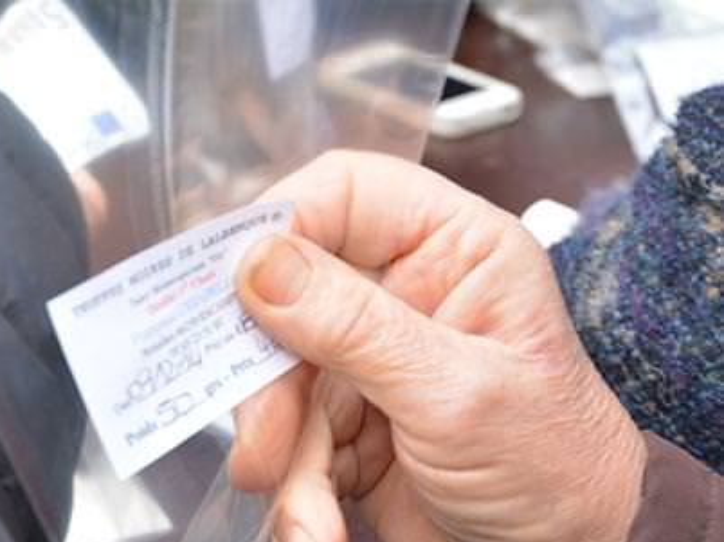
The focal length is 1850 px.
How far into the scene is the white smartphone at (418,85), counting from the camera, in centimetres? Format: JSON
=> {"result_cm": 95.5}
